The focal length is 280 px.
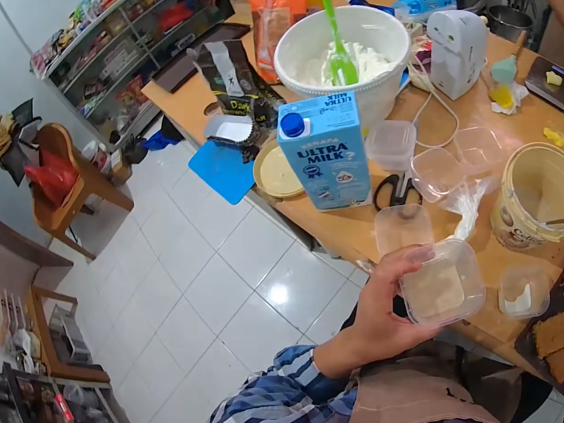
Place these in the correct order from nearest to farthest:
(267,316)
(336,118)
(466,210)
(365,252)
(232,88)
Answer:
(336,118), (466,210), (365,252), (232,88), (267,316)

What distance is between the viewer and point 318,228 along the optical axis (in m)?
0.46

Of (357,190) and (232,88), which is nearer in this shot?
(357,190)

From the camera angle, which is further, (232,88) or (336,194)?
(232,88)

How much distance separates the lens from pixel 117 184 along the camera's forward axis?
1.88 metres

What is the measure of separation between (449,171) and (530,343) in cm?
31.0

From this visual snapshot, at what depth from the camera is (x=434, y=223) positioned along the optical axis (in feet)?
1.25

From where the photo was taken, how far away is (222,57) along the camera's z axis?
0.46 meters

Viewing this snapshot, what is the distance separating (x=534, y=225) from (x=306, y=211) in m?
0.35

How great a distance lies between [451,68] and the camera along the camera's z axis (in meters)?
0.40

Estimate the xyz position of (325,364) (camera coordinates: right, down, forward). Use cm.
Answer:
(4.3, 18.5, 30.2)

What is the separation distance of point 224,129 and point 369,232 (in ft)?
1.32

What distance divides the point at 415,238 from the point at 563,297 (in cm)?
27.1

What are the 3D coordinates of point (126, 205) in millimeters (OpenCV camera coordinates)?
(-1114, -22, 1784)

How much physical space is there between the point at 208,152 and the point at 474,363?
769mm

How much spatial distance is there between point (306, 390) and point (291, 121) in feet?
1.08

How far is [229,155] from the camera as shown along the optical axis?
593mm

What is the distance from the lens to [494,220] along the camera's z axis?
13.13 inches

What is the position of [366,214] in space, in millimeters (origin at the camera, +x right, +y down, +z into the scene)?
(134, 6, 436)

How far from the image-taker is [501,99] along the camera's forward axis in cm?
40.7

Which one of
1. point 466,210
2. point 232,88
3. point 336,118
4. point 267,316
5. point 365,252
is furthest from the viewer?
point 267,316

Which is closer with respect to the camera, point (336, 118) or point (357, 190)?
point (336, 118)

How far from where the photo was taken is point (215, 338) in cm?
119.8
